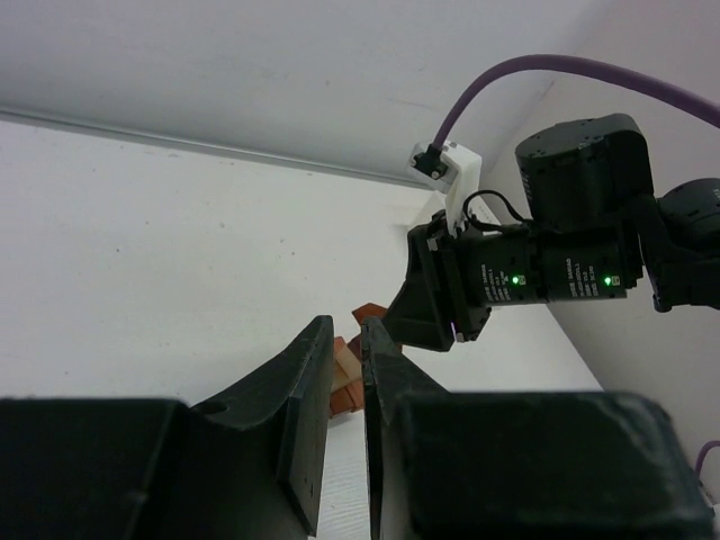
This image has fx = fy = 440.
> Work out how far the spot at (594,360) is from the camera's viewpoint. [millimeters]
Somewhere near 891 mm.
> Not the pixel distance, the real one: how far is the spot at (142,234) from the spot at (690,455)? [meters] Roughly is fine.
Close to 0.94 m.
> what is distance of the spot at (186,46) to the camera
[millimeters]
640 mm from the camera.
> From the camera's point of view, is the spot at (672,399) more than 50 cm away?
Yep
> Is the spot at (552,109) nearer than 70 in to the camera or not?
Yep
